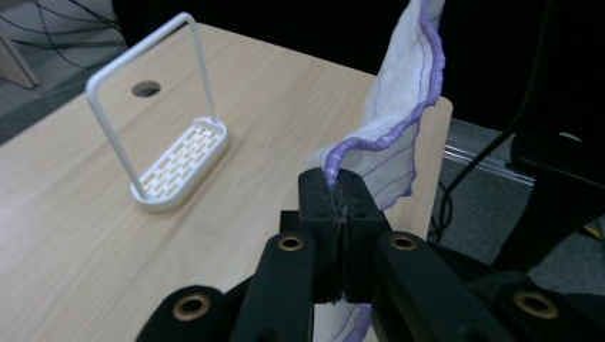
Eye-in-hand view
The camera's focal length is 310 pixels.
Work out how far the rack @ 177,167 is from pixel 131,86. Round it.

~23 cm

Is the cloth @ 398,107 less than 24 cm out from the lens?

yes

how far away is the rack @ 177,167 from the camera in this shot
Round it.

~43 cm

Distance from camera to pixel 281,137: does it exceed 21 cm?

yes

